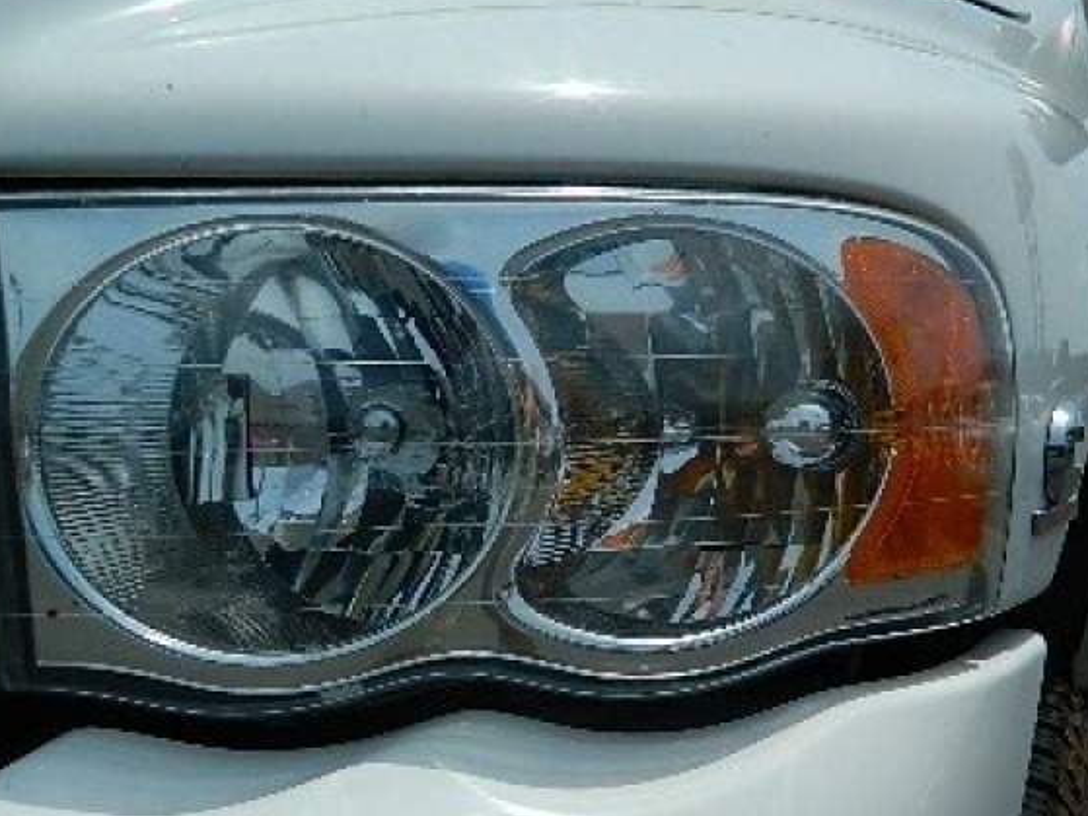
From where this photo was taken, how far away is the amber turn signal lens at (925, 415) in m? 1.24 meters
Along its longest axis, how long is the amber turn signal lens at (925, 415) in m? 0.16 meters
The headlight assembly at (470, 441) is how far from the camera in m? 1.17 meters
